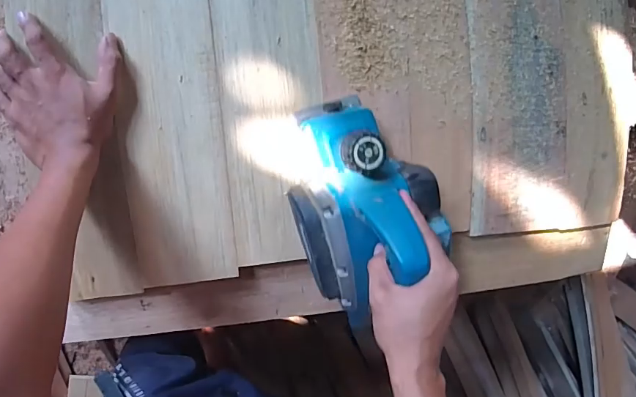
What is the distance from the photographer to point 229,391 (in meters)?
0.579

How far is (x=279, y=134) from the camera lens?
0.491m

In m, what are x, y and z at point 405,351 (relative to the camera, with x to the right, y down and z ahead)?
(0.080, 0.131, 0.379)

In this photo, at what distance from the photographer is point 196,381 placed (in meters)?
0.556

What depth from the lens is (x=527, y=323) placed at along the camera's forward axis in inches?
63.13

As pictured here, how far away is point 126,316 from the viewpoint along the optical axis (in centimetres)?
50.7

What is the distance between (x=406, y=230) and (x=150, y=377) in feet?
1.266

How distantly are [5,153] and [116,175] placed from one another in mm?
144

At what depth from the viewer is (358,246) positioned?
17.85 inches

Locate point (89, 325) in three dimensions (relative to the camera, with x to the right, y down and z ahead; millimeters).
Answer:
(-284, 152, 497)

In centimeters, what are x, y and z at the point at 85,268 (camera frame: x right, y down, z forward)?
(-25.8, 7.1, 45.2)

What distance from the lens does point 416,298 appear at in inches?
15.18

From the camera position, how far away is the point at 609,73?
0.606 meters

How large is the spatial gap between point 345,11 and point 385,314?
32.6cm

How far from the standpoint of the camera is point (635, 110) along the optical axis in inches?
26.56

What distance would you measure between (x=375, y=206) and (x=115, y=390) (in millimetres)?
402

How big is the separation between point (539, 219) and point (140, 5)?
1.933ft

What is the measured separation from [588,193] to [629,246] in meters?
1.593
